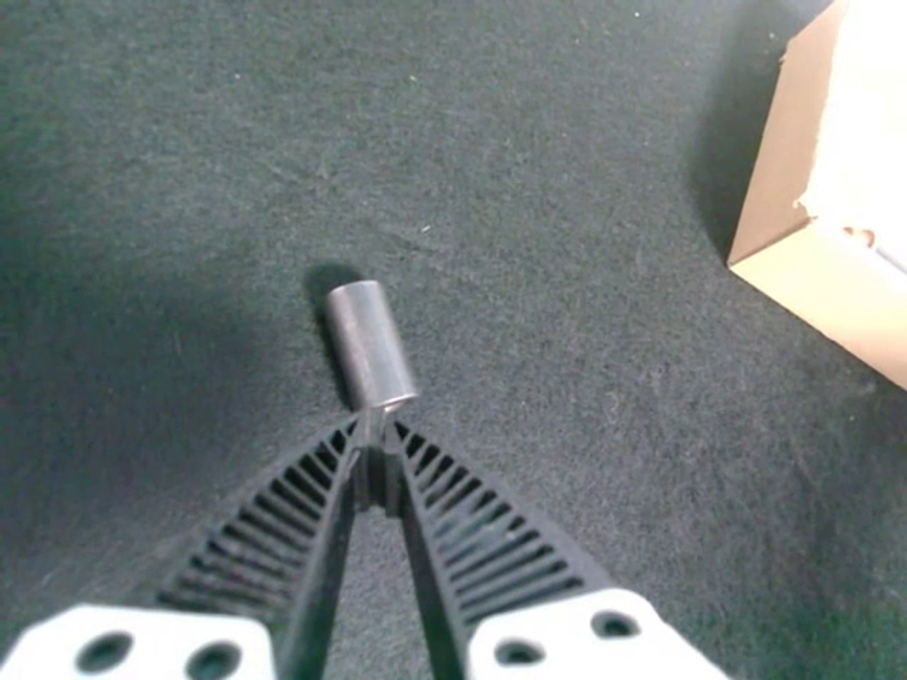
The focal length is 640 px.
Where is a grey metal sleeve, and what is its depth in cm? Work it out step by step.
Location: (369, 340)
Opposite edges: (335, 358), (399, 337)
Span in the image = sqrt((399 - 335)^2 + (358 - 337)^2) = 67 px
Real span: about 1.7 cm
Distance from the camera = focal length * real span / span in the image = 640 * 1.7 / 67 = 16.2 cm
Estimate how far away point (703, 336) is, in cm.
21.5
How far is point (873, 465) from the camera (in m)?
0.22
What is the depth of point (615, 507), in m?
0.18
